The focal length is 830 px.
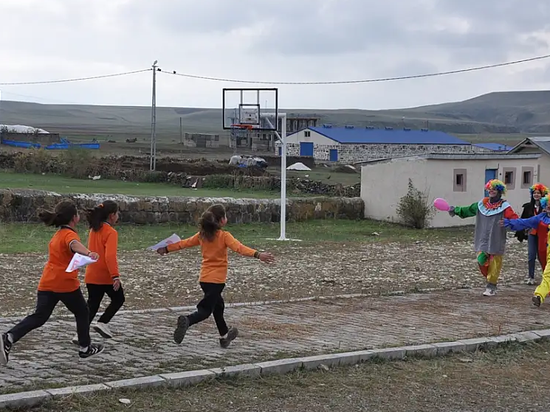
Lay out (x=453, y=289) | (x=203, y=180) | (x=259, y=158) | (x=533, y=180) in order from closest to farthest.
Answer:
1. (x=453, y=289)
2. (x=533, y=180)
3. (x=203, y=180)
4. (x=259, y=158)

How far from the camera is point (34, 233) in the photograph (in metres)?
19.4

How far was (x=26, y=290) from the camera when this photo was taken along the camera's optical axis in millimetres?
11650

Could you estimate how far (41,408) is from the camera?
604 cm

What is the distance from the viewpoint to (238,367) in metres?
7.25

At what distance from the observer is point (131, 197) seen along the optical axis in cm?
2221

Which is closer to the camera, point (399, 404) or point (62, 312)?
point (399, 404)

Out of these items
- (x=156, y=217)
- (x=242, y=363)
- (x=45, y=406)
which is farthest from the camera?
(x=156, y=217)

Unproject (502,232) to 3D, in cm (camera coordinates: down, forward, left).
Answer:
(38, 1169, -321)

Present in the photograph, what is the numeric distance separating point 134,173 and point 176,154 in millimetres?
32717

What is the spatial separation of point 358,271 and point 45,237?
768 centimetres

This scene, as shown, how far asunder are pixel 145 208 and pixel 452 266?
30.2 feet

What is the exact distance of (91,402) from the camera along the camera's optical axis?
20.4 ft

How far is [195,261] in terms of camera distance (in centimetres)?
1537

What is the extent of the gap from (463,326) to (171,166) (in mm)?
38170

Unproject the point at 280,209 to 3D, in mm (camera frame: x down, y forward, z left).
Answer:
(97, 22034, -157)

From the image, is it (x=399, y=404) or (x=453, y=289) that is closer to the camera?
(x=399, y=404)

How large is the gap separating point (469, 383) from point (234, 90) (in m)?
21.7

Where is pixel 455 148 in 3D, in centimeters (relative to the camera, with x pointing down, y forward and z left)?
(-492, 7077, -1546)

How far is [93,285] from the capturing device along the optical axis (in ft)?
26.5

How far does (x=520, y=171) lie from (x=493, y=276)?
1742cm

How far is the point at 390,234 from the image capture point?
2288cm

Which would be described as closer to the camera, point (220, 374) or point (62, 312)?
point (220, 374)
